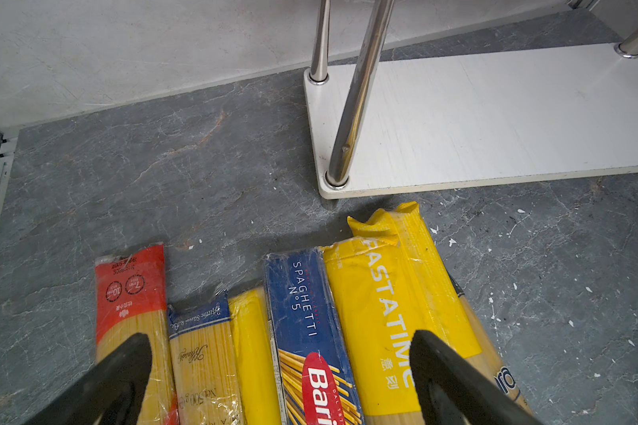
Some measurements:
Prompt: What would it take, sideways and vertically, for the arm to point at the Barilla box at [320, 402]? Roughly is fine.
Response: Right: 34 mm / down: 159 mm.

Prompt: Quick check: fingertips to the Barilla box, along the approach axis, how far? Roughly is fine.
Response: About 68 mm.

